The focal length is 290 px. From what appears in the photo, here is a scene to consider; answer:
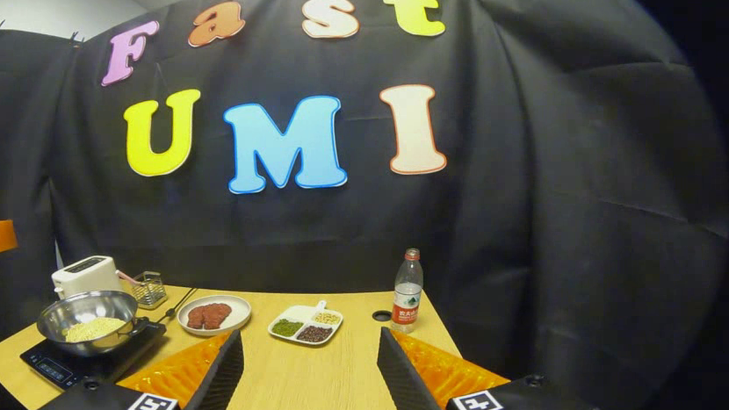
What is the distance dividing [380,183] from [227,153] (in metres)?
0.461

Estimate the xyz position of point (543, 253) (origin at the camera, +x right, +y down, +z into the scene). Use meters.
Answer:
(0.534, 0.147, 0.698)

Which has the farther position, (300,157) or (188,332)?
(300,157)

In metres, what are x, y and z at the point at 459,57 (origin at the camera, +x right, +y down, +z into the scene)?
(0.325, -0.523, 0.745)

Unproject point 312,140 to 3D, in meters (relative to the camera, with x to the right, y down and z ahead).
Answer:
(-0.143, -0.210, 0.766)

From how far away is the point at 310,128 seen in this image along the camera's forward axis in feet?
2.498

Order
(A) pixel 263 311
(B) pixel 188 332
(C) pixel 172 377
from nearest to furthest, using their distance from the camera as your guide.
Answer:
(C) pixel 172 377 → (B) pixel 188 332 → (A) pixel 263 311

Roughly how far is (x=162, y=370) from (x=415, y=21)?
3.447ft

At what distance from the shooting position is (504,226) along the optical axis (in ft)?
2.583

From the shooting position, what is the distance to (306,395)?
1.239 feet

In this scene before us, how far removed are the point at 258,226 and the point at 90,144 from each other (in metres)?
0.799

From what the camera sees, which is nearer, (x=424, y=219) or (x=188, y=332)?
(x=188, y=332)

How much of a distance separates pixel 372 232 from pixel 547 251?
53.3 cm

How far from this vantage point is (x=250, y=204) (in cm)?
77.9

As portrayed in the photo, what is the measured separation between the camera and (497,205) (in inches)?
30.90

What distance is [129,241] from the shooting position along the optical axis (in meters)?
0.748

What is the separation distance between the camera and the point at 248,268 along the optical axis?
80.8 cm

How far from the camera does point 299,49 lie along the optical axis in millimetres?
720

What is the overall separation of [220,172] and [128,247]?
1.681ft

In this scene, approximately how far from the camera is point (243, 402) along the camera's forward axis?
33.6 cm

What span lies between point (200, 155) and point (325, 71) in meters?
0.477

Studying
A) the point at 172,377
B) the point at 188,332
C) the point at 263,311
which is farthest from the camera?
the point at 263,311

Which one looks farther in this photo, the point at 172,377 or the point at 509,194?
the point at 509,194
